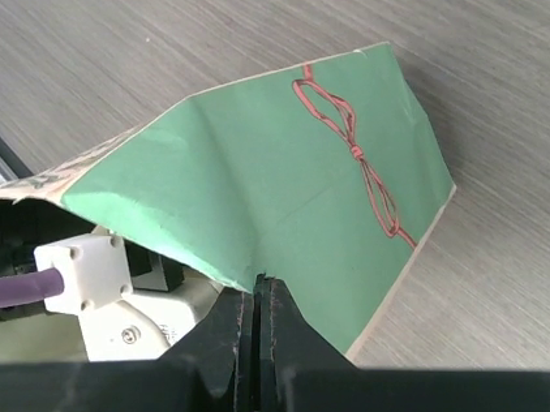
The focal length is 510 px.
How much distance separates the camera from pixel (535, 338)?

roughly 33.8 cm

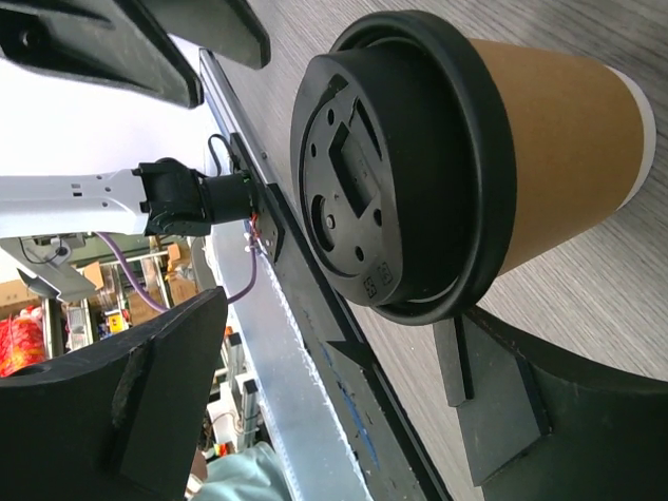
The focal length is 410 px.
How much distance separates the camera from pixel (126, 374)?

roughly 8.1 cm

